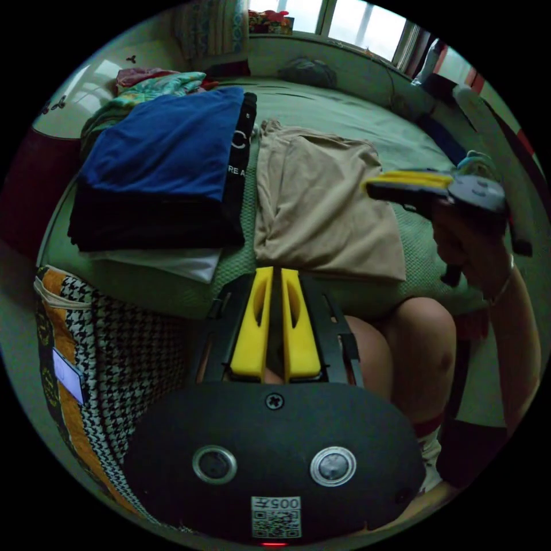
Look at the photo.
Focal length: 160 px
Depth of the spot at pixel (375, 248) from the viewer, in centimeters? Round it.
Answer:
Around 32 cm.
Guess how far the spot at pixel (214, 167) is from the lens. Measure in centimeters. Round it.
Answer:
Maybe 24 cm.
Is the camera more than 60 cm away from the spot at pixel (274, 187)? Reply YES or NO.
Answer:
NO.
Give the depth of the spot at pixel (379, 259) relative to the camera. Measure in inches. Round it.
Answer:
Its depth is about 12 in.
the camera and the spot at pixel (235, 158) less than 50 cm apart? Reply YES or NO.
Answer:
YES.
